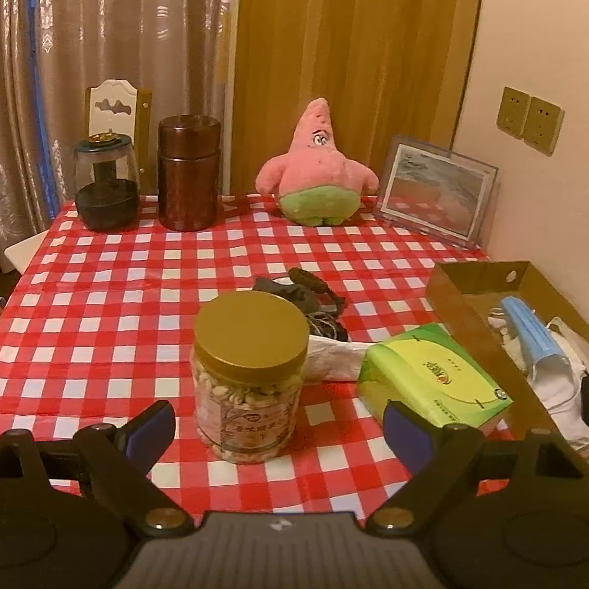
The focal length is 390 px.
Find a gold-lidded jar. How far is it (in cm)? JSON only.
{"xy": [251, 336], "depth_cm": 29.9}
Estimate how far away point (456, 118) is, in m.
0.740
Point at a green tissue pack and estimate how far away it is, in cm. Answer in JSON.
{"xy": [421, 369], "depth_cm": 34.5}
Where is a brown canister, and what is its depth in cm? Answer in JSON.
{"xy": [190, 140], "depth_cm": 57.9}
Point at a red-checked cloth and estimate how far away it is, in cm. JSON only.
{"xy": [91, 338], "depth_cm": 45.3}
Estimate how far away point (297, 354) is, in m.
0.289
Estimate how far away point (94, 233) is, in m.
0.637
